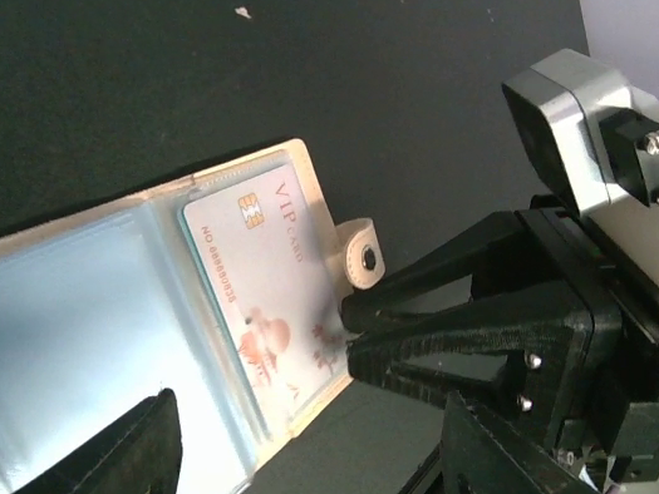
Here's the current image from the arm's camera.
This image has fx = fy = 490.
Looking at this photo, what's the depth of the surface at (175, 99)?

16.4 cm, roughly.

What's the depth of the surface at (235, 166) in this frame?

Roughly 17.6 cm.

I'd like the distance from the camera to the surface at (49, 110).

The surface at (49, 110) sits about 13.4 cm away.

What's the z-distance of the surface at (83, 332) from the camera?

It's roughly 12.8 cm from the lens.

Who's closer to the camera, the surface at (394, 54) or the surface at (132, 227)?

It looks like the surface at (132, 227) is nearer.

